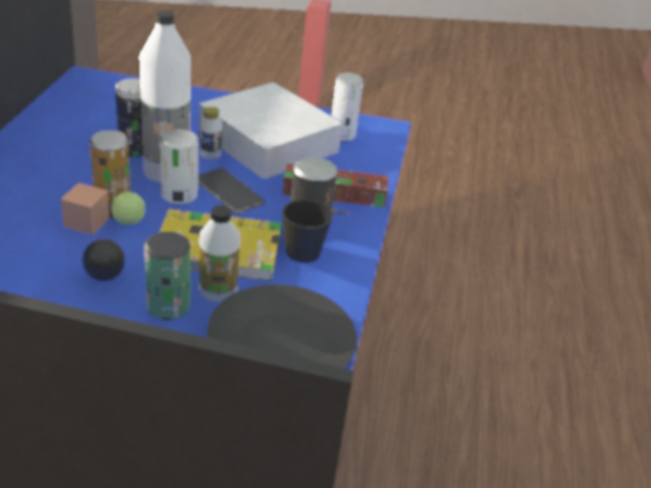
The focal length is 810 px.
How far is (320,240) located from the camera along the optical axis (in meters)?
1.324

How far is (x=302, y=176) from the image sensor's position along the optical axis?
4.475 ft

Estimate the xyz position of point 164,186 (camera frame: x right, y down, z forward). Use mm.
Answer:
(-288, -104, 1429)

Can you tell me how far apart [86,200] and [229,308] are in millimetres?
328

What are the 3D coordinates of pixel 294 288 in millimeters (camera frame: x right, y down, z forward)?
(-51, 68, 1254)

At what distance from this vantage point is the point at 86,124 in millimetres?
1650

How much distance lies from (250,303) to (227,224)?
0.130m

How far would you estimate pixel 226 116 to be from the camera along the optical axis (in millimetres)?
1595

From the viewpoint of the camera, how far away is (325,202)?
1393mm

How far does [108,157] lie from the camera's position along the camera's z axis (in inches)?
53.47

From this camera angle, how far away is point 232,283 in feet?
4.063

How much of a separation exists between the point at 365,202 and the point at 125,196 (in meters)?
0.438

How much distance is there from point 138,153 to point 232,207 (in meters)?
0.254

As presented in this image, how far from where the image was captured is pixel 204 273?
4.010 ft
